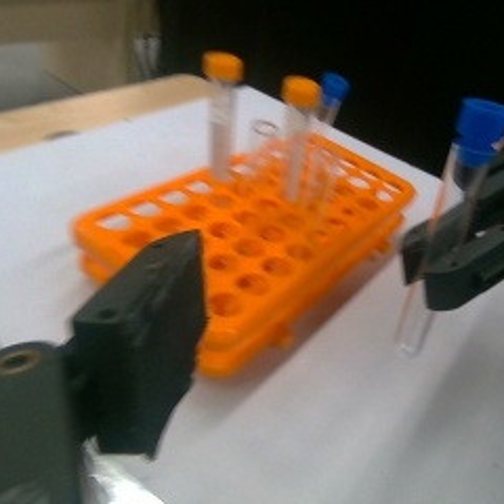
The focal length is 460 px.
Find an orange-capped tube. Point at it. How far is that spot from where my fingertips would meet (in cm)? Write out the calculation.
Where the fingertips would meet: pixel (359, 260), depth ≈ 11.2 cm
Orange-capped tube: pixel (221, 64), depth ≈ 28.2 cm
Forward = object depth − fingertip depth = 28.2 − 11.2 = 17.0 cm
Right of the fingertips ≈ -7.0 cm
Down from the fingertips ≈ -11.9 cm
Straight-line distance = √(forward² + right² + down²) = √(17.0² + (-7.0)² + (-11.9)²) = 21.9 cm
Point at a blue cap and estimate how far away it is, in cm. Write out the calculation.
Location: (484, 116)
Edges: (472, 167), (488, 102)
Size in the image = √((488 − 472)² + (167 − 102)²) = 67 px
Physical size ≈ 2.2 cm
Distance = focal length × physical size / size in the image = 460 × 2.2 / 67 = 15.1 cm
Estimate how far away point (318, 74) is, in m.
1.244
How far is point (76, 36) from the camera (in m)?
1.566
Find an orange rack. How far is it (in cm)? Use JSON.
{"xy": [284, 246], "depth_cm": 28.6}
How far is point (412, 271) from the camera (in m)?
0.190
